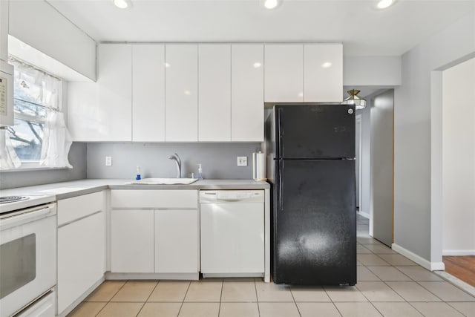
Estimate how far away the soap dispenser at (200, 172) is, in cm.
287.9
